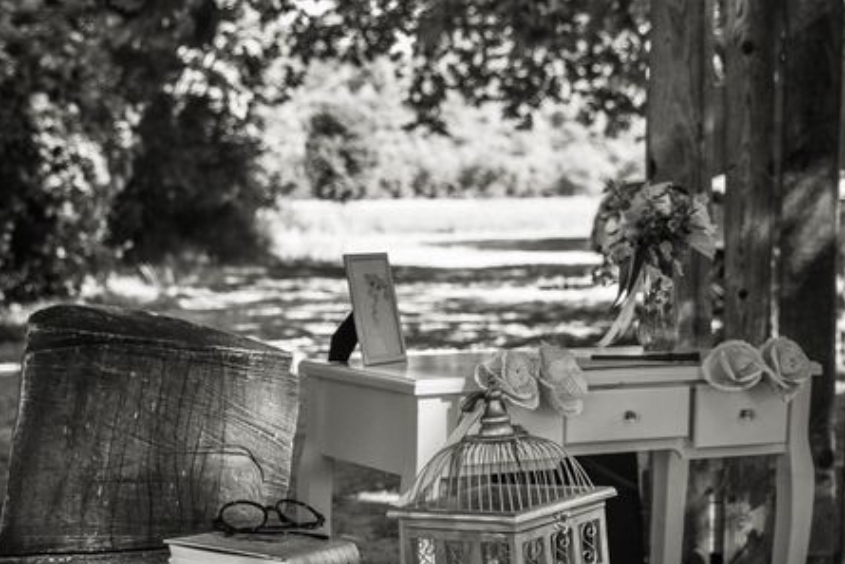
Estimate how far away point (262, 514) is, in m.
3.982
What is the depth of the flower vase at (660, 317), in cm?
473.0
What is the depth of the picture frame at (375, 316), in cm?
438.3
